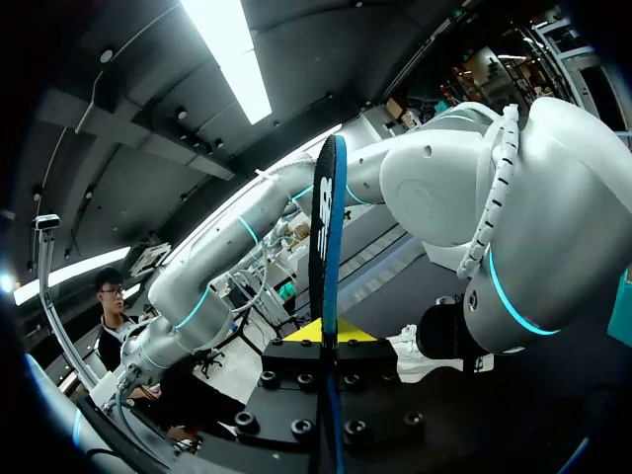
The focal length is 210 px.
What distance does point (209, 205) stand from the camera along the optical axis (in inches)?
174.38

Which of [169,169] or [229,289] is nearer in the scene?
[229,289]

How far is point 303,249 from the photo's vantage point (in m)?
4.33

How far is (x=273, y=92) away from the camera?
9.452 feet

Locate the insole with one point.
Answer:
[326, 226]

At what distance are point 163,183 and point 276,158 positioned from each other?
2.65 meters

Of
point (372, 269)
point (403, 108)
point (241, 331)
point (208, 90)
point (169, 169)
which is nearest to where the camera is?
point (372, 269)

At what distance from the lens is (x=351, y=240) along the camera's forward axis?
1945mm

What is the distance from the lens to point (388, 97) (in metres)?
4.02

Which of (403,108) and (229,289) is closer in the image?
(229,289)

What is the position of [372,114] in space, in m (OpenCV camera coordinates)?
(1.065, -3.284, 4.472)

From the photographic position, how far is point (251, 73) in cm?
118.5

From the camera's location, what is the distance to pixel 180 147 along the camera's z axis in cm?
198.9

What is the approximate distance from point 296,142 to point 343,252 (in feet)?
12.33

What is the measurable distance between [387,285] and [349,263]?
0.59 meters

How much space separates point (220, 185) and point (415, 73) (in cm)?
505.2

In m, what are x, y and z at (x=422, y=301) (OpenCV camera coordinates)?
(0.319, 0.205, 0.658)

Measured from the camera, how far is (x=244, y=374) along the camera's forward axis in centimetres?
244.8
